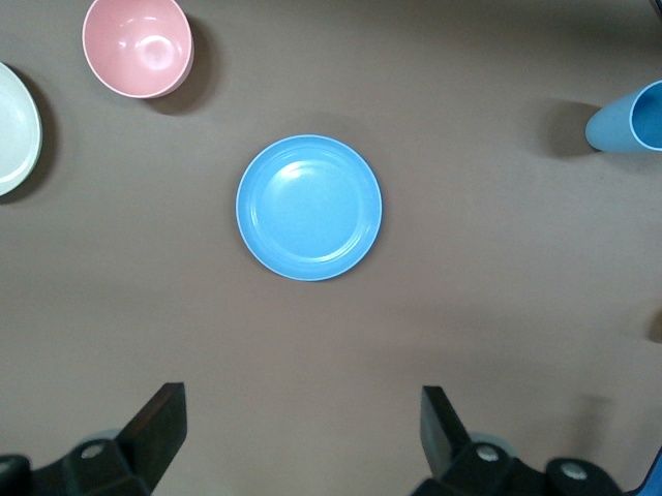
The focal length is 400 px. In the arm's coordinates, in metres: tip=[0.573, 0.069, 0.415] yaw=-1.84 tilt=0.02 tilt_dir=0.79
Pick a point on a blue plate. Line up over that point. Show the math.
Blue plate: pixel (308, 198)
Where the gripper would land: (329, 262)
Error right in the image: about -0.028 m
Error up in the image: about 0.089 m
Image right, in the arm's axes = (cos(yaw), sin(yaw)) = (cos(-1.84), sin(-1.84)) = (-0.266, -0.964)
Image up, in the arm's axes = (-sin(yaw), cos(yaw)) = (0.964, -0.266)
Move = error right * image right + error up * image up = -0.028 * (-0.266, -0.964) + 0.089 * (0.964, -0.266) = (0.093, 0.003) m
New position = tip + move = (0.573, 0.069) + (0.093, 0.003) = (0.666, 0.072) m
Distance to move = sqrt(0.093^2 + 0.003^2) = 0.093 m
Already lined up (within 0.02 m)? 0.093 >= 0.02, so no
